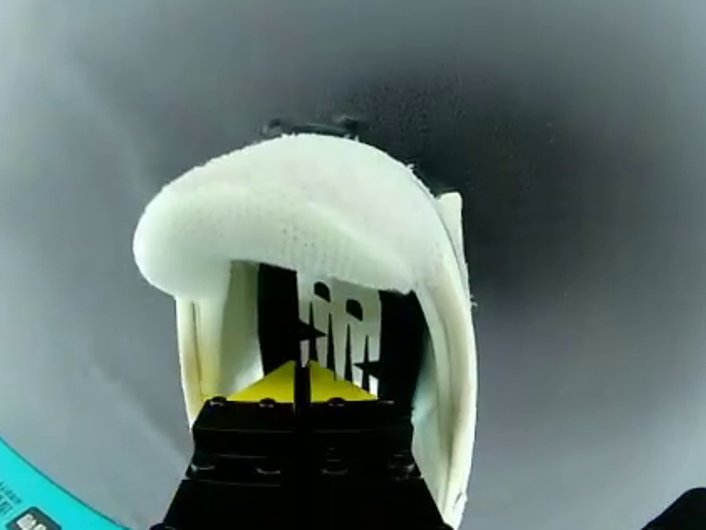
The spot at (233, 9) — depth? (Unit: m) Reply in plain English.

From the viewpoint of this photo, the spot at (233, 9) is 0.141 metres away.

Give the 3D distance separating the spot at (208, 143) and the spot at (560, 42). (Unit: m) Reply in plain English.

The Euclidean distance from the spot at (208, 143) to the spot at (560, 42) measures 0.185 metres.

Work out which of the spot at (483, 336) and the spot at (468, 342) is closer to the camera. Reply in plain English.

Measured from the camera, the closer of the spot at (483, 336) and the spot at (468, 342) is the spot at (468, 342).

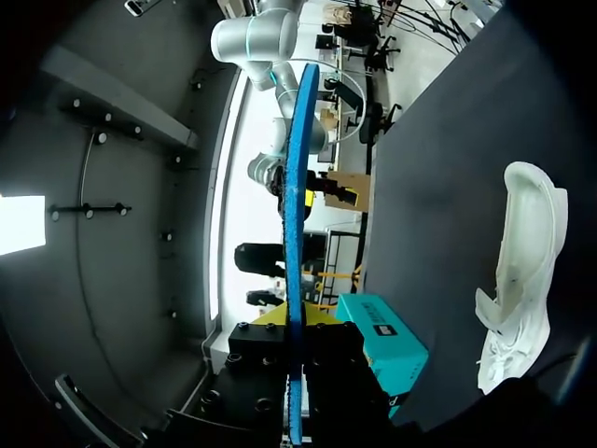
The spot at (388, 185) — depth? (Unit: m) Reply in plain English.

From the viewpoint of this photo, the spot at (388, 185) is 0.713 metres away.

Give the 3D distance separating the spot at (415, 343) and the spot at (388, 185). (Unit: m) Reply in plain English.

The Euclidean distance from the spot at (415, 343) to the spot at (388, 185) measures 0.582 metres.

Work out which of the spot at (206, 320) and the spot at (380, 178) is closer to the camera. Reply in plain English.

Measured from the camera, the closer of the spot at (206, 320) and the spot at (380, 178) is the spot at (380, 178).

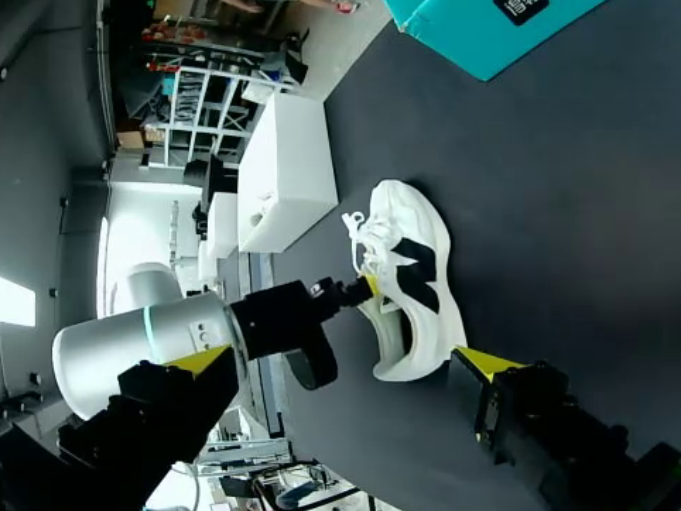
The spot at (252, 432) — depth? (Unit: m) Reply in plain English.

From the viewpoint of this photo, the spot at (252, 432) is 2.163 metres away.

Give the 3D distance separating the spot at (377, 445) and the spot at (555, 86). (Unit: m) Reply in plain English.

The Euclidean distance from the spot at (377, 445) to the spot at (555, 86) measures 0.660 metres.

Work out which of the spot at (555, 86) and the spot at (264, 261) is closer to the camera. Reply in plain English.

Measured from the camera, the closer of the spot at (555, 86) and the spot at (264, 261) is the spot at (555, 86).

